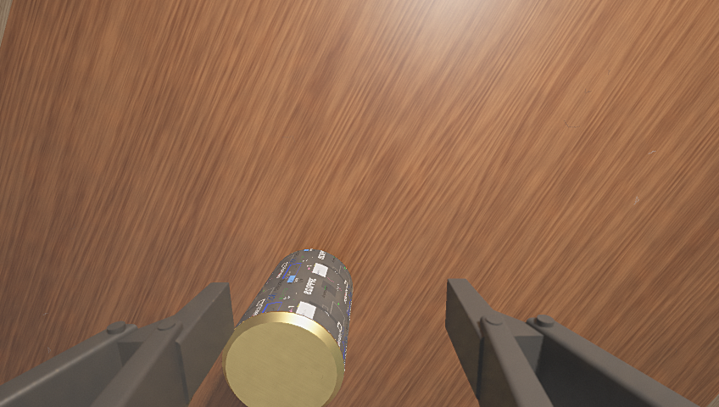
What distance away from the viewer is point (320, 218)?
28.6 cm

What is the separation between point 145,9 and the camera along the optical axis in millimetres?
254

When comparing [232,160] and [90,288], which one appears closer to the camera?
[232,160]

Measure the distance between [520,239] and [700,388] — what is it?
23.6cm

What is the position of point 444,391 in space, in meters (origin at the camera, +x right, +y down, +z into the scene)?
(0.083, 0.184, 0.321)

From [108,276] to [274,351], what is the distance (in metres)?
0.22

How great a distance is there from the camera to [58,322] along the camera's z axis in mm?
318

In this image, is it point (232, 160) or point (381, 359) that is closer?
point (232, 160)

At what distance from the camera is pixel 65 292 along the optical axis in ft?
1.02

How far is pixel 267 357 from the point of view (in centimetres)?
19.2

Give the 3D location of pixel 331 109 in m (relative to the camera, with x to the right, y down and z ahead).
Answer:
(-0.022, -0.076, 0.266)

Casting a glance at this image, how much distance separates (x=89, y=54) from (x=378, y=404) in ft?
1.32

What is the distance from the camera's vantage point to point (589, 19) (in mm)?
245

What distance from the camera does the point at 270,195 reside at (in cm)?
28.3

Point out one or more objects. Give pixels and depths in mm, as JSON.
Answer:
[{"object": "can", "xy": [293, 335], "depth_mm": 188}]

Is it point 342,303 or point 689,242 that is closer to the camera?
point 342,303

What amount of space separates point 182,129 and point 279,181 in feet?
0.29

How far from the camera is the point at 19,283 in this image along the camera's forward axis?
310 mm
